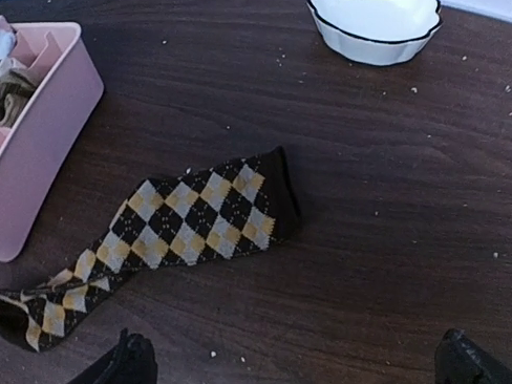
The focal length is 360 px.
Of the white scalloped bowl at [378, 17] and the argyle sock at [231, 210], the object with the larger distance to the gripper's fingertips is the white scalloped bowl.
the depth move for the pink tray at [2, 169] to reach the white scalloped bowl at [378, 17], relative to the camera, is farther
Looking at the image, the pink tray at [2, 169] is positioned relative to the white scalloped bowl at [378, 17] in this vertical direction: down.
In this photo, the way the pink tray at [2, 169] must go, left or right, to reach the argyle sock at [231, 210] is right.
